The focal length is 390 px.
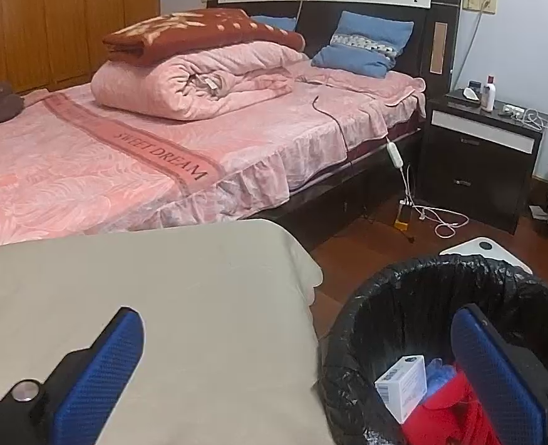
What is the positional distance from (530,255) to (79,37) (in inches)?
137.14

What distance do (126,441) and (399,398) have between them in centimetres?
29.1

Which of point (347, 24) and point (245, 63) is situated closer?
point (245, 63)

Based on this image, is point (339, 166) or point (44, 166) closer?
point (44, 166)

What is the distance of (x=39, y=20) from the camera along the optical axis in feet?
7.79

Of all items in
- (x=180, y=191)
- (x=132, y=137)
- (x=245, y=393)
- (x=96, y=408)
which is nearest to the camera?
(x=96, y=408)

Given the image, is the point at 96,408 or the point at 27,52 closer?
the point at 96,408

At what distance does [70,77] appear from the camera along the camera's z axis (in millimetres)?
2799

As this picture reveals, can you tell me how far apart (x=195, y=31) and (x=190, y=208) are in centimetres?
62.6

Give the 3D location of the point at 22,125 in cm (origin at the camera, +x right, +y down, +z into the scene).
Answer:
(-106.3, -38.5, 132.4)

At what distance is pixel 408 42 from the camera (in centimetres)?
164.6

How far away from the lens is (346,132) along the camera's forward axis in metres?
1.29

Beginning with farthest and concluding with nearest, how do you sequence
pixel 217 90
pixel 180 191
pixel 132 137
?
pixel 217 90, pixel 132 137, pixel 180 191

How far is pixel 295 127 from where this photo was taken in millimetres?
1195

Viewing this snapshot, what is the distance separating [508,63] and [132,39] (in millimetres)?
1591

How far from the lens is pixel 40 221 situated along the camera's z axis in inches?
28.39

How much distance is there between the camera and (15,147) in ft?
3.64

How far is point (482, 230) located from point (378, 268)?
538 mm

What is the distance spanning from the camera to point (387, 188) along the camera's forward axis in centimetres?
158.5

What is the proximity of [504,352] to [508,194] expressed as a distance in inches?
61.09

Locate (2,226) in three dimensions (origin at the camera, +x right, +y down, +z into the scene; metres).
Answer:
(-0.601, 0.018, 0.694)

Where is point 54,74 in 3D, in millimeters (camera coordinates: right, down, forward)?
(-1880, -1205, 2681)

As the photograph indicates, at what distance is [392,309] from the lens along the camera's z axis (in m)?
0.45
